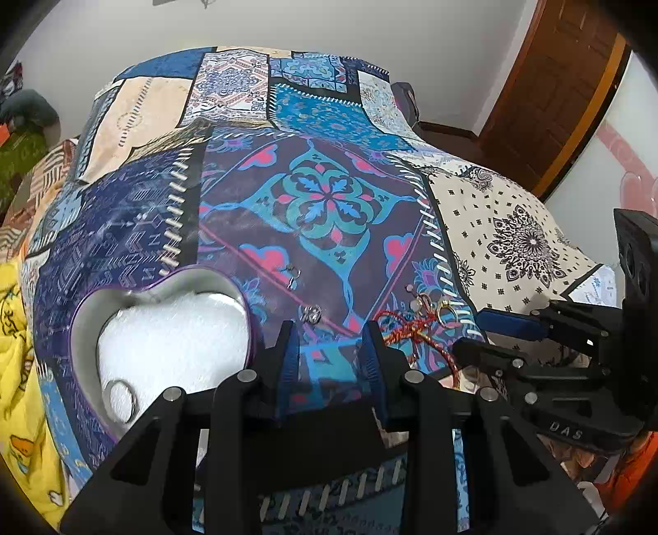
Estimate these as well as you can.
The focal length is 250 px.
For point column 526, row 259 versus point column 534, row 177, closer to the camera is point column 526, row 259.
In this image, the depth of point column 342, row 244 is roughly 17.1 cm.
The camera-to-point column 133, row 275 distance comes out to 12.6 cm.
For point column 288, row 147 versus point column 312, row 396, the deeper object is point column 288, row 147.
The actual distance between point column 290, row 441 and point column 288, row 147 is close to 21.2 cm.
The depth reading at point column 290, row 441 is 10.2 cm.
